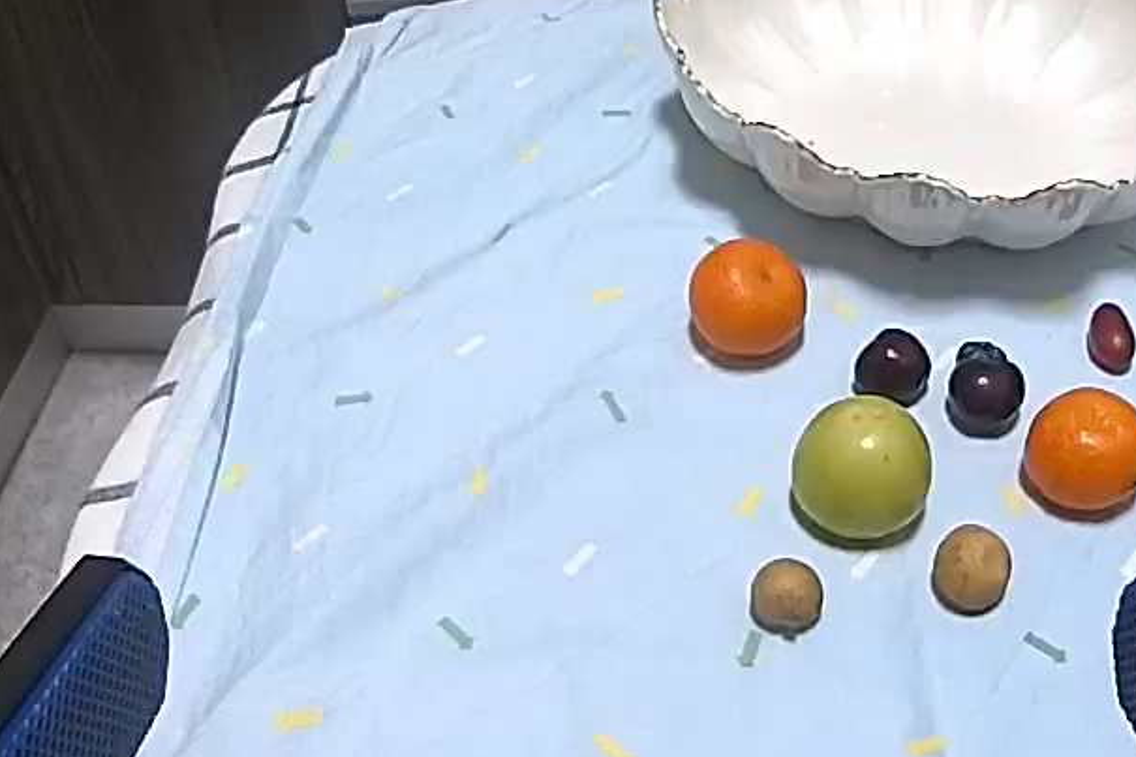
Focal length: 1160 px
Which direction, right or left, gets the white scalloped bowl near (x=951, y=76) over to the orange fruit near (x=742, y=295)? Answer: left
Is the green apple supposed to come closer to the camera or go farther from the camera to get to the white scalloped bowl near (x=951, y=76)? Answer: farther
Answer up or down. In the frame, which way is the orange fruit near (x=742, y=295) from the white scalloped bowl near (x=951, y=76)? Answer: down
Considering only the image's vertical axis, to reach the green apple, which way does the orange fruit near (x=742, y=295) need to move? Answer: down
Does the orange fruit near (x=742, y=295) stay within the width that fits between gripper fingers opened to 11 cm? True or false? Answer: true
